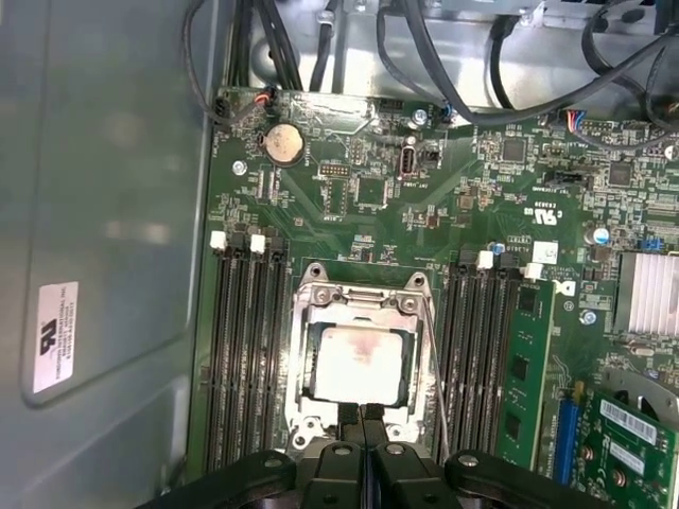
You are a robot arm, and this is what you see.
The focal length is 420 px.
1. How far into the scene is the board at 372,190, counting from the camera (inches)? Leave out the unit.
8.9
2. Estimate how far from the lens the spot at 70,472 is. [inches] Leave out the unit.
5.3
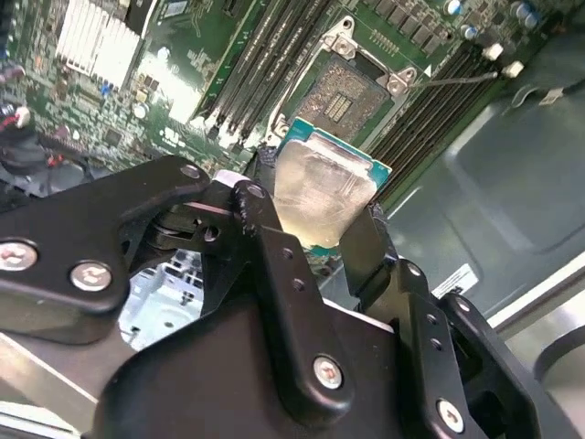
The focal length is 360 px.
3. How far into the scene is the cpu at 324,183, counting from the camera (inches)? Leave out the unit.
5.6
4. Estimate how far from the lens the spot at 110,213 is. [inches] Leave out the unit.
3.0
